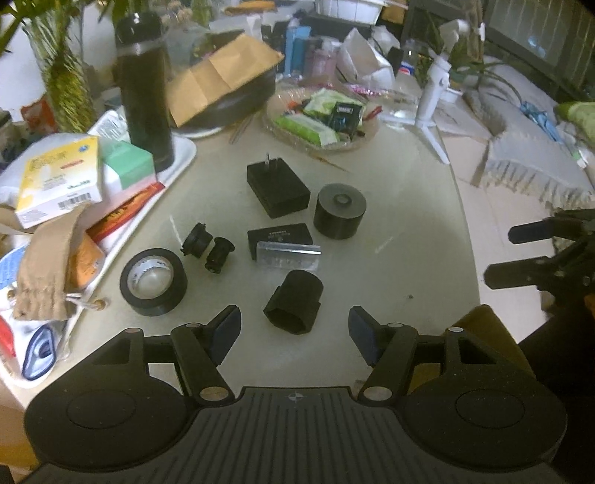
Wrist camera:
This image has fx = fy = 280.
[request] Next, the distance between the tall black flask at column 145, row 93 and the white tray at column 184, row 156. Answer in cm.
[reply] 12.5cm
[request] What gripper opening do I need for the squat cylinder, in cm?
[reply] 5.4cm
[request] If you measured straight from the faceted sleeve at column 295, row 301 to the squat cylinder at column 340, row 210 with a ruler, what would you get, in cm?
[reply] 12.6cm
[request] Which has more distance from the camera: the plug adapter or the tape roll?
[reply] the plug adapter
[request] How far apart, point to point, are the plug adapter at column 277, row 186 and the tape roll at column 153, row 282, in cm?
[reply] 18.8cm
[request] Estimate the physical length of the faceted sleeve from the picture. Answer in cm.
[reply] 6.0cm
